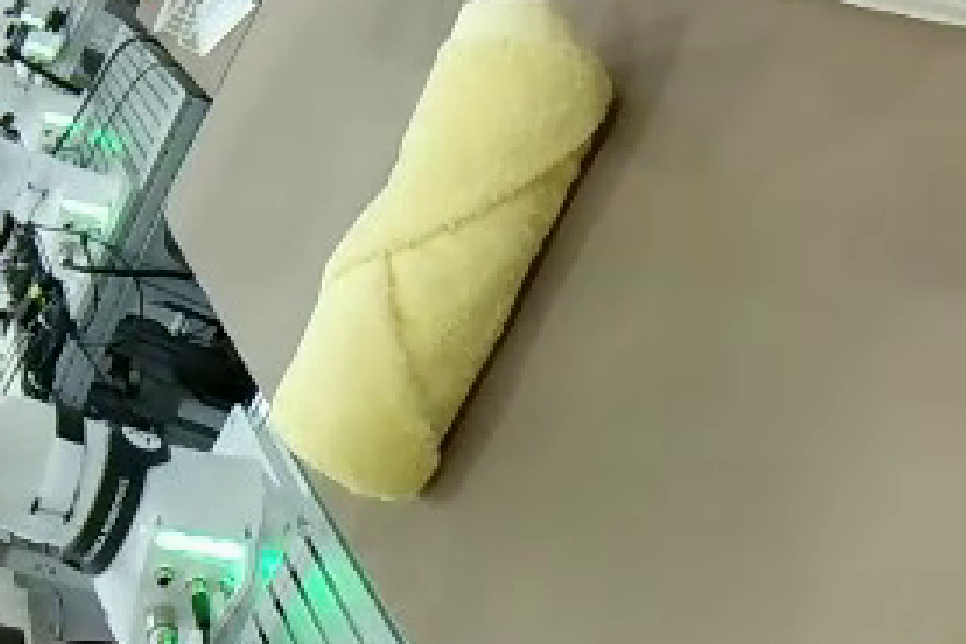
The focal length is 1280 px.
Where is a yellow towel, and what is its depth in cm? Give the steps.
Location: (421, 285)
Endpoints: (329, 473), (555, 11)
Apparent span = √((555 − 329)² + (473 − 11)²) = 514 px
Actual span ≈ 21.7 cm
Depth = focal length × actual span ÷ apparent span = 1280 × 21.7 ÷ 514 = 54.0 cm
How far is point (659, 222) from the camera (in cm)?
49.9
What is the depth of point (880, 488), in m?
0.364
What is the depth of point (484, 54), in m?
0.519
